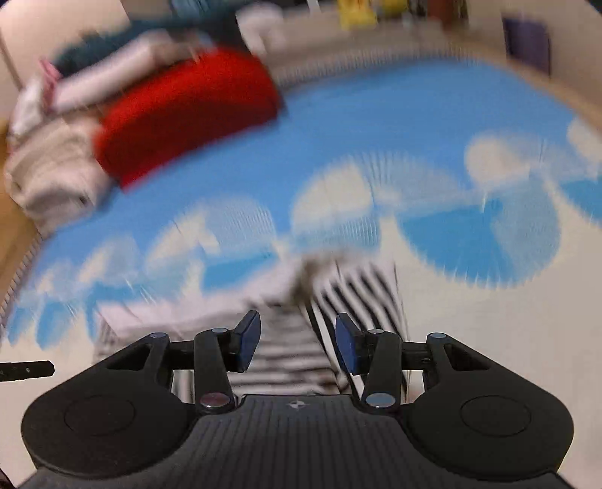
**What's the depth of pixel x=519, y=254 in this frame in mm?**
About 272 millimetres

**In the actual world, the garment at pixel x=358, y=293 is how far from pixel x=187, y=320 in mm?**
About 232 millimetres

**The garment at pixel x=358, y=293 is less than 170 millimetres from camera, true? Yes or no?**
No

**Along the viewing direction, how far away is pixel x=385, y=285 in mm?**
About 311 millimetres

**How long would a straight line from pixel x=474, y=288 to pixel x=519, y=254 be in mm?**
About 88 millimetres

